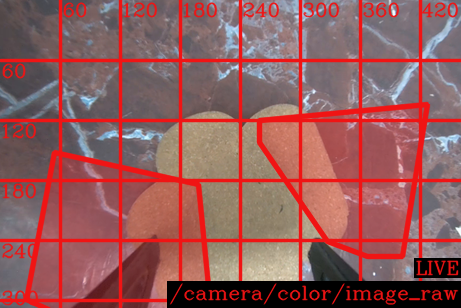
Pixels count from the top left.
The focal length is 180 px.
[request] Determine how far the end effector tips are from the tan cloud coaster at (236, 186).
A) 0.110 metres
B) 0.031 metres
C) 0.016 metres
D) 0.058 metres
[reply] B)
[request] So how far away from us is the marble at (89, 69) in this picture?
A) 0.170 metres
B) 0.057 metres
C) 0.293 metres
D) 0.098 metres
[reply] D)
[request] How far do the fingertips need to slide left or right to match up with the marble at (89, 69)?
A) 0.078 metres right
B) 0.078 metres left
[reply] B)
